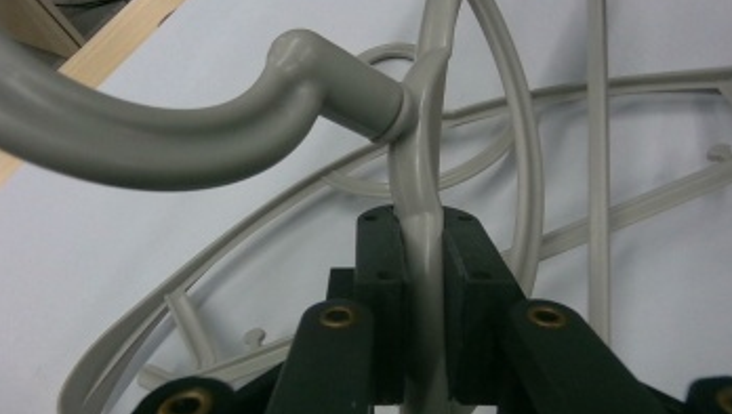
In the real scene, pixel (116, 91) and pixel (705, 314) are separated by 0.40 meters, point to point.
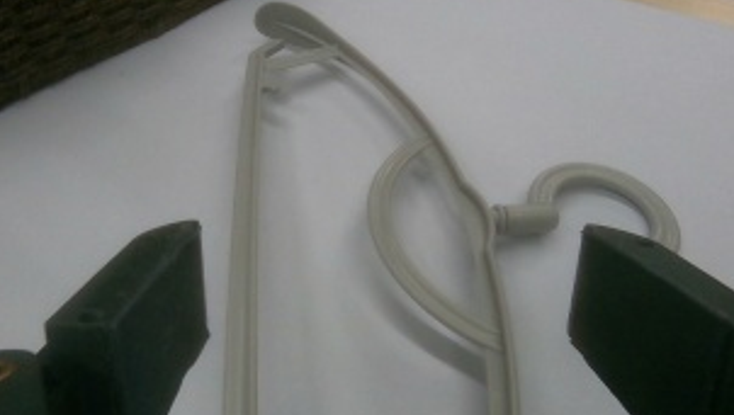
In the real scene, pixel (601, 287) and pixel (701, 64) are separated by 0.31 meters, point to point.
